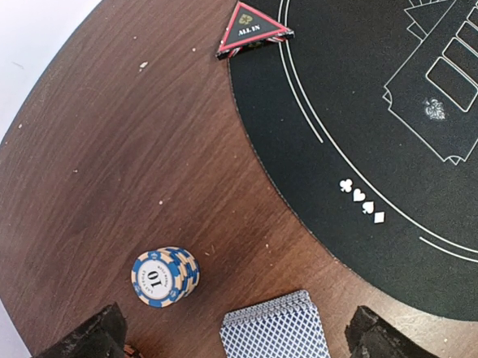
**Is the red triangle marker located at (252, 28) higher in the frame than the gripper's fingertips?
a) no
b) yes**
b)

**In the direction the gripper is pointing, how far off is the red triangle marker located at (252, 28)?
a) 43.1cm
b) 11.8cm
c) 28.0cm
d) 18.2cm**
d)

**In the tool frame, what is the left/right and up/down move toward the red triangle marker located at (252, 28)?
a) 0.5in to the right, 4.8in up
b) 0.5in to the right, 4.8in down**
a)

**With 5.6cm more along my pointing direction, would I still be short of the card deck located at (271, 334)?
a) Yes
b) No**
b)

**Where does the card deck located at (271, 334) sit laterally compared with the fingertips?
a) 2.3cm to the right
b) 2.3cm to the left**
a)

